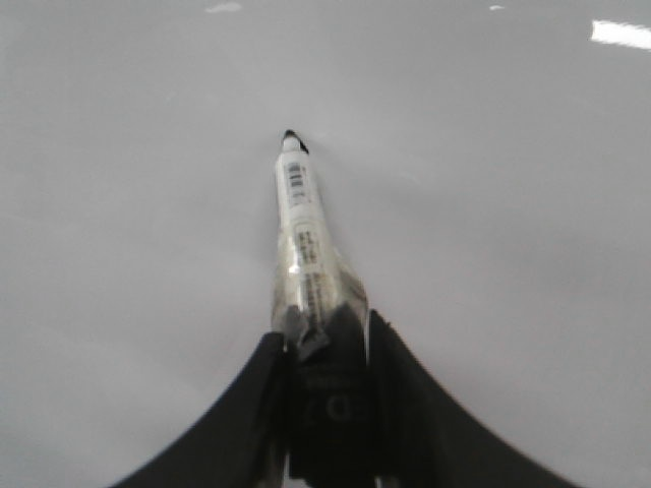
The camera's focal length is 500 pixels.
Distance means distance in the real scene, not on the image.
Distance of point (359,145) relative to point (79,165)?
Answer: Estimated: 140 millimeters.
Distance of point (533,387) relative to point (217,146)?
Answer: Estimated: 168 millimeters.
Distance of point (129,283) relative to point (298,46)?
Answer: Estimated: 146 millimeters.
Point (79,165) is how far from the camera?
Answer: I'd estimate 245 millimeters.
